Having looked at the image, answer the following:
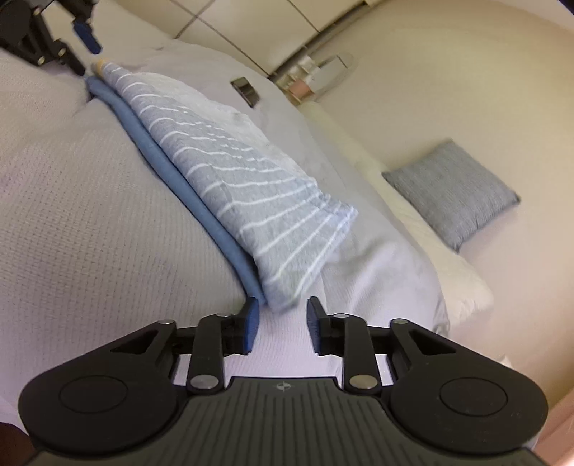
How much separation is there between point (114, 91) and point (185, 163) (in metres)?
0.12

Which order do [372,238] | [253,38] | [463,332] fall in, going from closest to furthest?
[372,238], [463,332], [253,38]

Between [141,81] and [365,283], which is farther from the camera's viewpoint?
[365,283]

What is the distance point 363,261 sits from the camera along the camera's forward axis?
348mm

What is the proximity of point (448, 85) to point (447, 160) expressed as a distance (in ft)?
2.01

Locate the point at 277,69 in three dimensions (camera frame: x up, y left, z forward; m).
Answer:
(1.518, 0.079, 1.958)

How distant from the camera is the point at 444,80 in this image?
1060mm

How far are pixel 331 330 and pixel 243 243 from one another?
90mm

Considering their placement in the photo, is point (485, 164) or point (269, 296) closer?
point (269, 296)

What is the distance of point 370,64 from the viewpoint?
1.44 metres

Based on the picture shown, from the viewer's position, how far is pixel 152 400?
1.84 inches

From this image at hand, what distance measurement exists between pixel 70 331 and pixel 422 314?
51.2cm

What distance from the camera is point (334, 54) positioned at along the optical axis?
170.3 centimetres

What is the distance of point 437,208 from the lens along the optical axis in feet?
2.60

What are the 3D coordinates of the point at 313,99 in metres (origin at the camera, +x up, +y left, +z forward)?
(1.009, -0.185, 1.650)

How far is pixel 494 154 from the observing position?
0.82 metres

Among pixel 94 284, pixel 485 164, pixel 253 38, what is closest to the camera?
pixel 94 284

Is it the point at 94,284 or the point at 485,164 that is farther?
the point at 485,164

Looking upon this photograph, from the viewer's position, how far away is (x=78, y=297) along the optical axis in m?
0.09

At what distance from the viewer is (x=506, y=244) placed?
0.72 m

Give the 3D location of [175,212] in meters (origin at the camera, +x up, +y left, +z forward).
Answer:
(0.020, 0.069, 0.157)

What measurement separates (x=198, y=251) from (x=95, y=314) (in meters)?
0.07

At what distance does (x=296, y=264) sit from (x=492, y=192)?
0.91 meters
